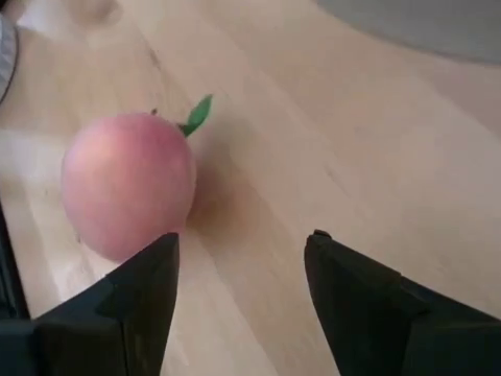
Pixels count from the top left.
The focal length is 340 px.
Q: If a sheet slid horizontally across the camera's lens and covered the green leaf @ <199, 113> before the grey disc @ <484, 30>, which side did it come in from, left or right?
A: left
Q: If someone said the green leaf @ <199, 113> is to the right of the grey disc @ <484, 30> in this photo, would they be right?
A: no
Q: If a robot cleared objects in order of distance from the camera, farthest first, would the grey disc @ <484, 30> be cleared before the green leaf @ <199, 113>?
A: no
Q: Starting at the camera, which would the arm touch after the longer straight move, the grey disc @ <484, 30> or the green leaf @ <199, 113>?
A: the green leaf
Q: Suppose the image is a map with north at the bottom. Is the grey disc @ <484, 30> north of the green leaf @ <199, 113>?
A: no
